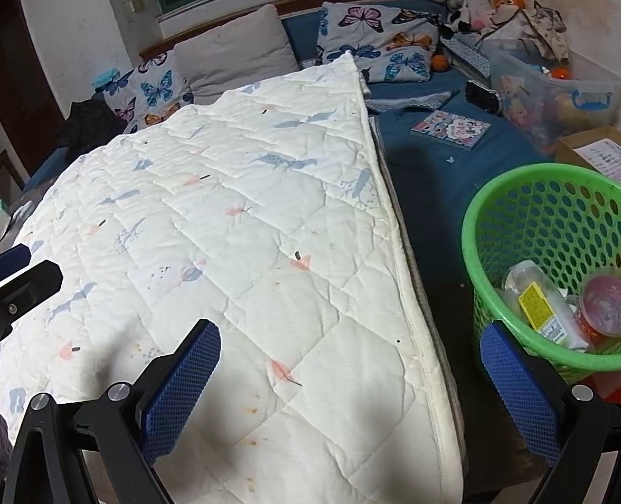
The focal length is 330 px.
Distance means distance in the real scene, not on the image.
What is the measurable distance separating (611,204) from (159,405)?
472 millimetres

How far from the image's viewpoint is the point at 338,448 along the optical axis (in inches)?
6.64

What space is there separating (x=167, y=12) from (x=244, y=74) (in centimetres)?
134.0

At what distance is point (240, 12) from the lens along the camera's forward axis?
1.756 m

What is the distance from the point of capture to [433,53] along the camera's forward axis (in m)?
1.262

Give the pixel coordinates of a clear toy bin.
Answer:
(558, 96)

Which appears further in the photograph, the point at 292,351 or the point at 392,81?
the point at 392,81

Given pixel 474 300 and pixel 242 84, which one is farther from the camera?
pixel 242 84

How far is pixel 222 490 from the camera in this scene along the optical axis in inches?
6.34

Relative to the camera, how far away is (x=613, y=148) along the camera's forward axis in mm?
566

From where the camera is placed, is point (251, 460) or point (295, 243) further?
point (295, 243)

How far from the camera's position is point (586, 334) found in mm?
256

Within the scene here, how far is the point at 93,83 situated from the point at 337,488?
240.2cm

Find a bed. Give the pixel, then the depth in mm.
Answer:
(453,165), 774 mm

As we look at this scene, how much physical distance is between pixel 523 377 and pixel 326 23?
1.675 m

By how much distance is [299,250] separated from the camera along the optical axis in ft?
0.926

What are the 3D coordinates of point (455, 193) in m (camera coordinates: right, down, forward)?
(0.342, -0.136, 0.707)

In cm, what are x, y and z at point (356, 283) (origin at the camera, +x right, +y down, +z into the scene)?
(3.5, 2.4, 24.4)

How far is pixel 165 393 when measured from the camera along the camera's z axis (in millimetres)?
75

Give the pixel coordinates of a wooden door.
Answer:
(15, 70)
